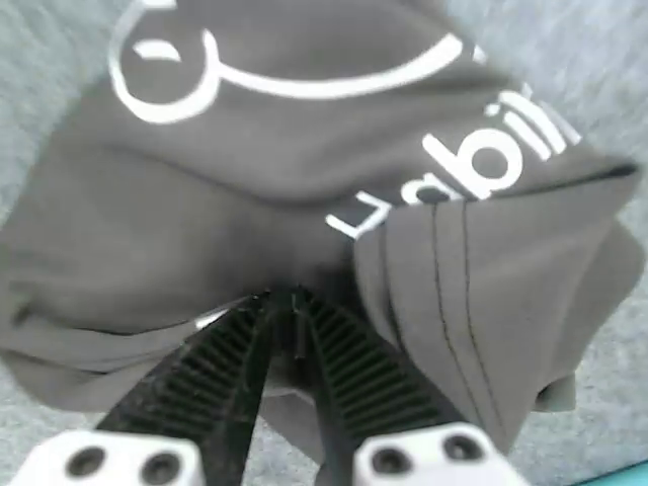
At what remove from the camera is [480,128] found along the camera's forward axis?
0.122 meters

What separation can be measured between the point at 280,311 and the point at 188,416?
0.141ft

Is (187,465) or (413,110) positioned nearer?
(187,465)

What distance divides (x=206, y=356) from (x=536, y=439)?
150 mm

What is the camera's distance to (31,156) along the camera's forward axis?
13.4 cm

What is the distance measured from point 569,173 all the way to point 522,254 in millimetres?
25

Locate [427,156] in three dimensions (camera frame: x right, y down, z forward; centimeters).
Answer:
(2.9, -2.2, 12.5)

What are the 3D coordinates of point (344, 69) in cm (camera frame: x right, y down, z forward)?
(0.6, -4.2, 11.6)

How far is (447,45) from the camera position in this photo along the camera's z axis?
114 mm

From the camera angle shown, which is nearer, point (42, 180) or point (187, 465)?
point (187, 465)

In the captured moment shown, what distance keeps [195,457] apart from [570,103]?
12.2 centimetres

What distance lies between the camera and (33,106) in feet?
0.421

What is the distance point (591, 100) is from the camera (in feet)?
0.403

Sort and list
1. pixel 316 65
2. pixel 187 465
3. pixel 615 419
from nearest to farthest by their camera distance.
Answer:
pixel 187 465
pixel 316 65
pixel 615 419

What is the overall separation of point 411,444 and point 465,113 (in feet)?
0.274

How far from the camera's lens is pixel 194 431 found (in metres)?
0.081

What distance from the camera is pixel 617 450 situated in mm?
186

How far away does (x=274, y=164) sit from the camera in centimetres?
12.2

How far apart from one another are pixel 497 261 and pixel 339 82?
6.5 centimetres

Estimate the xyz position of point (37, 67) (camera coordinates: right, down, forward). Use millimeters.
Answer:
(-75, -46, 123)

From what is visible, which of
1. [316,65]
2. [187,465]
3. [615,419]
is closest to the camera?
[187,465]

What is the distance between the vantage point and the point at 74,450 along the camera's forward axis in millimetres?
73

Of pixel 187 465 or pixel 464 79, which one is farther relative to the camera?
pixel 464 79
